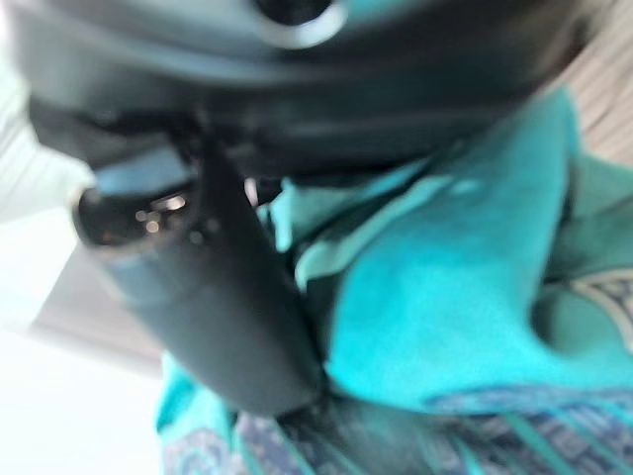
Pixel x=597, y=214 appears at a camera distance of 8.2 cm.
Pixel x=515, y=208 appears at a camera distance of 7.2 cm.
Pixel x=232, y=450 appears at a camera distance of 8.6 cm.
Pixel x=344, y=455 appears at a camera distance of 7.8 cm.
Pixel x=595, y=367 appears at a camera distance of 6.4 cm.
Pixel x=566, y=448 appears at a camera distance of 6.9 cm.
